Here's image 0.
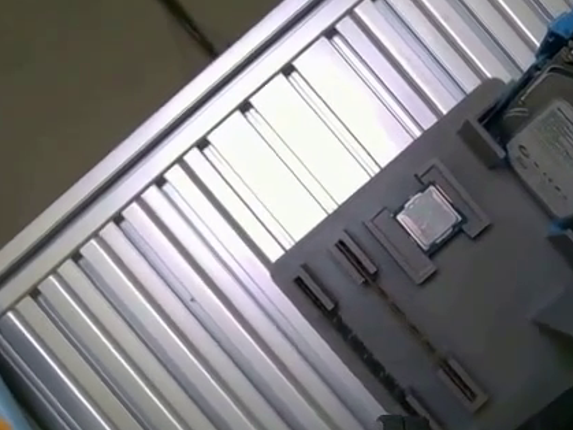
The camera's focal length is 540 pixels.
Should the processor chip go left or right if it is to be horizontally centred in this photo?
left

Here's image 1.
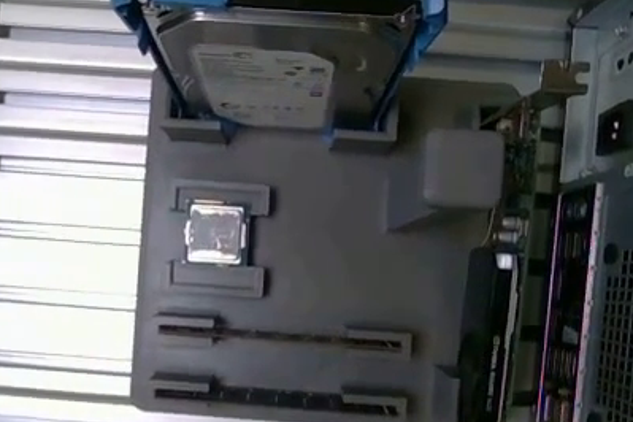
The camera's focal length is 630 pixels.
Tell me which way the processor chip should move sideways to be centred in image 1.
right

